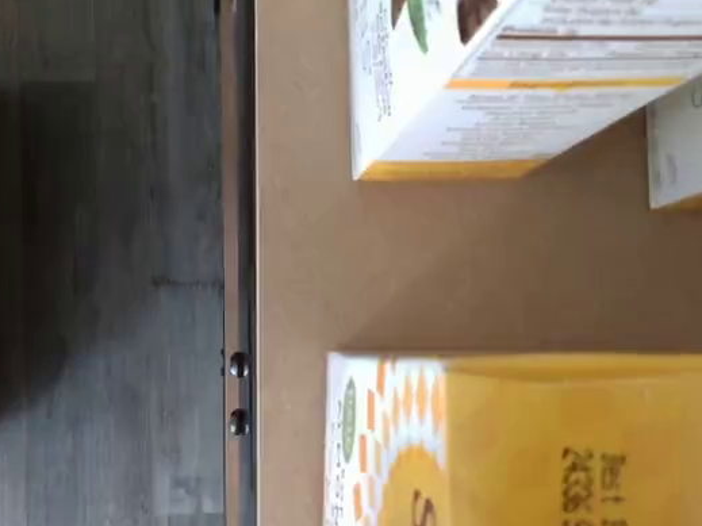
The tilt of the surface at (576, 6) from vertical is 1°.
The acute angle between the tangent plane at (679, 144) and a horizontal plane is 89°.
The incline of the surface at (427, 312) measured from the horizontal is 0°.
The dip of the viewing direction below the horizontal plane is 80°.
